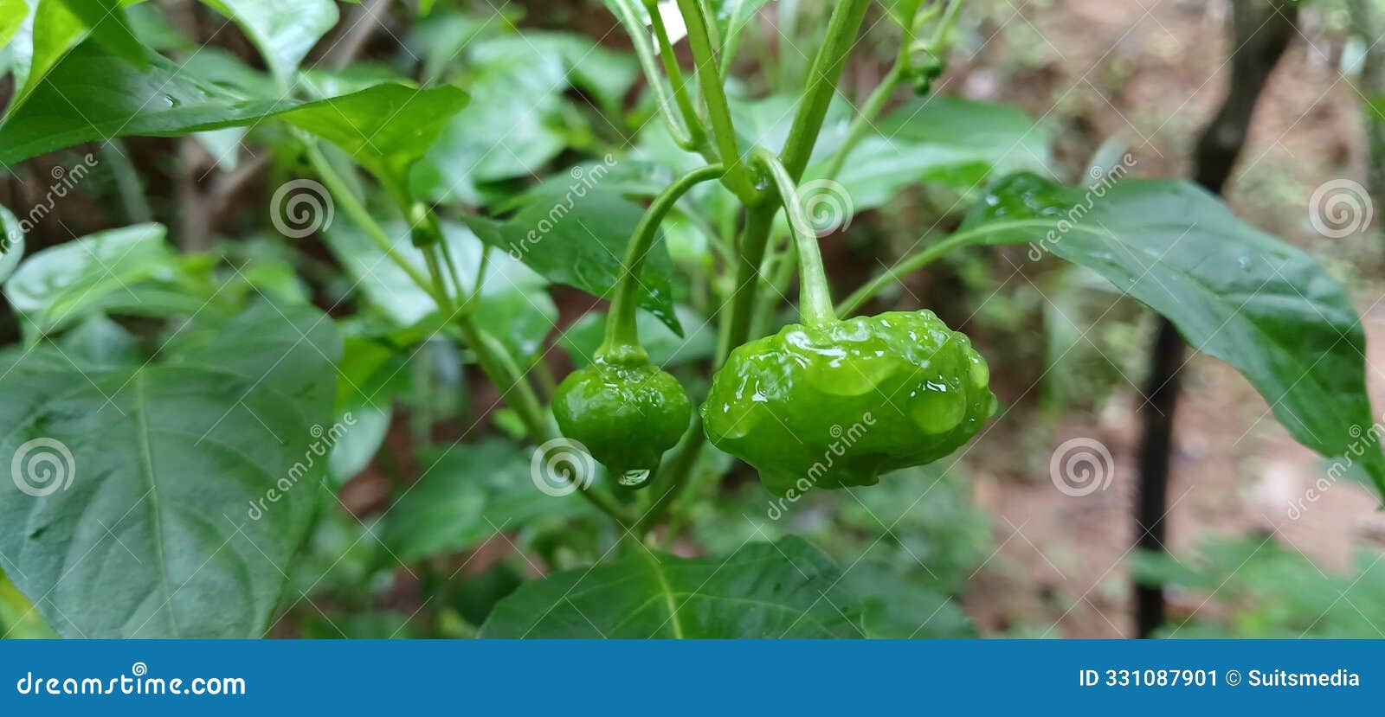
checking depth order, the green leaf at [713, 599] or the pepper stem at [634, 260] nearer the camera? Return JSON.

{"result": "pepper stem"}

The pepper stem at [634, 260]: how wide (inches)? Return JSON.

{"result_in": 0.1}

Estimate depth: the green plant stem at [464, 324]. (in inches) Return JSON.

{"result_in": 7.3}

